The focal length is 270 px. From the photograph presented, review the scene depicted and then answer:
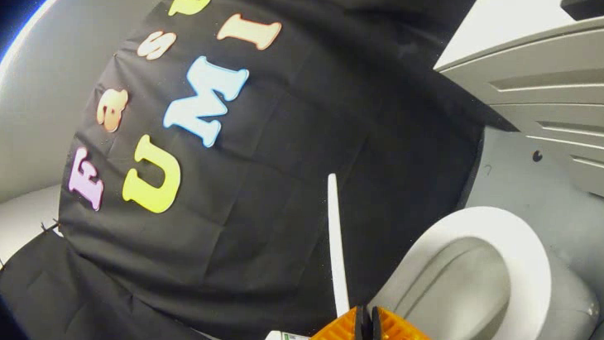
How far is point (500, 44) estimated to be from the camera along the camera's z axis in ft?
0.710

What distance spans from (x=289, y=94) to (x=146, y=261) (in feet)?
3.286

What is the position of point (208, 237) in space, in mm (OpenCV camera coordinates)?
(-386, 295, 1020)

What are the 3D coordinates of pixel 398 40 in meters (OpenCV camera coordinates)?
(0.367, -0.644, 0.985)

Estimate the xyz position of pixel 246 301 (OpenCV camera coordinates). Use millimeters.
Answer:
(-273, 626, 1026)

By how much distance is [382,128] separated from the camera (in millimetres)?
1088

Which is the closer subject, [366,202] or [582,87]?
[582,87]

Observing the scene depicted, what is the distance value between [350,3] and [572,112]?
992mm

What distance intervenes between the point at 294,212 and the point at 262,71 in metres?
0.665

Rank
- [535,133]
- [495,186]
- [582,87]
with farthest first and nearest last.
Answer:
[495,186] → [535,133] → [582,87]

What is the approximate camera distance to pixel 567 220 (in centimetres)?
49.3

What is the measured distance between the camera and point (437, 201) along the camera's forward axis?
3.667 ft

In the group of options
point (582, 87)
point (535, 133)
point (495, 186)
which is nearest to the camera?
point (582, 87)

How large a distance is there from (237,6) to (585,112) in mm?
1343

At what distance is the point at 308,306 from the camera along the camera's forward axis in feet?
3.473

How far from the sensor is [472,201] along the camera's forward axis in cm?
100.9

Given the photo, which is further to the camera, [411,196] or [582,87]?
[411,196]

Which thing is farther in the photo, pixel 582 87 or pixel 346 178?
pixel 346 178

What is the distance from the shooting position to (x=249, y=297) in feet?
3.378

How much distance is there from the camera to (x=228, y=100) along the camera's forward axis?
103.8cm

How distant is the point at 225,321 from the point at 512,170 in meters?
1.428

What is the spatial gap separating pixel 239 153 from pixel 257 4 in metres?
0.786

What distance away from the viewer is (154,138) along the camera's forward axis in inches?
39.97
